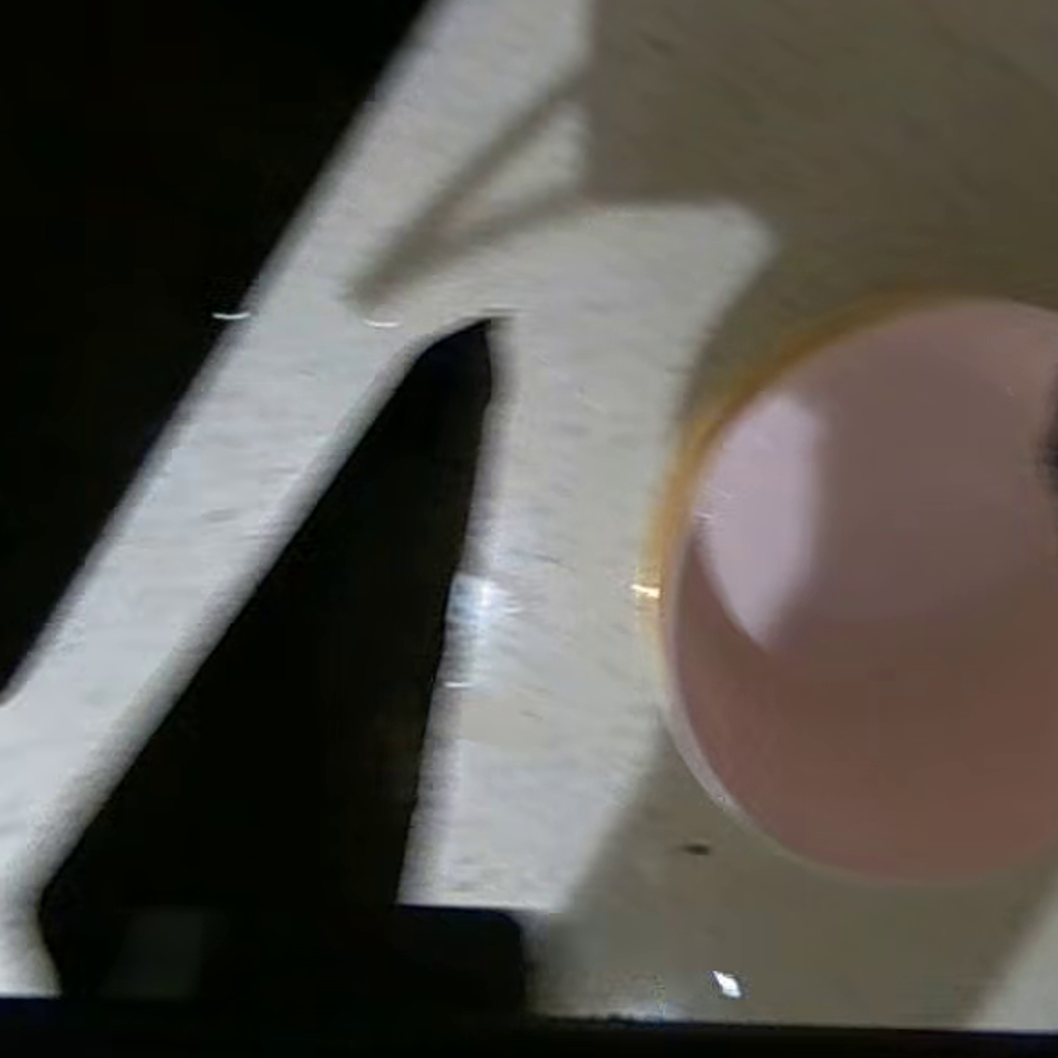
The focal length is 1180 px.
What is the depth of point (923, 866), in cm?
30.3
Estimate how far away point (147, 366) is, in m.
0.27
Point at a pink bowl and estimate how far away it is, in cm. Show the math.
Location: (894, 702)
Endpoints: (880, 879), (912, 309)
Span in pixels = √((912 − 880)² + (879 − 309)²) = 571 px
Real span ≈ 14.5 cm
Depth = focal length × real span ÷ span in pixels = 1180 × 14.5 ÷ 571 = 30.0 cm
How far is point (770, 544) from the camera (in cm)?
29.3
